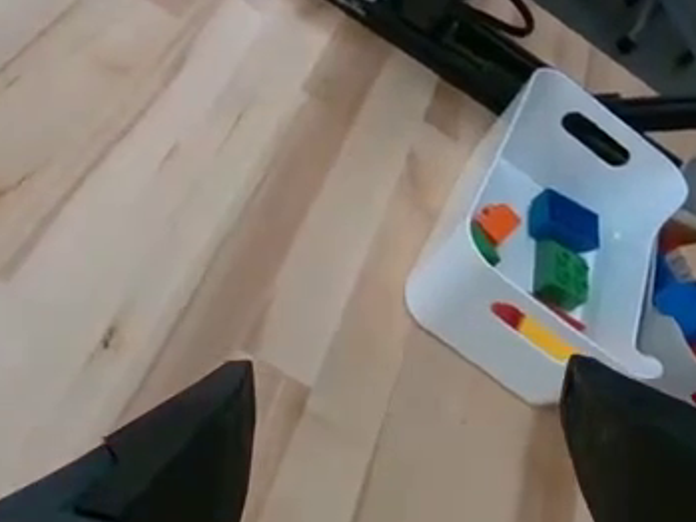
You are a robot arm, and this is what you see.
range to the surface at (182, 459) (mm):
72
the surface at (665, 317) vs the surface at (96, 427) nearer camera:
surface at (96, 427)
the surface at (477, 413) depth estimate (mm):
385
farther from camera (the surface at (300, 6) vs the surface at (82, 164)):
surface at (300, 6)
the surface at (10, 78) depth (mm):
352
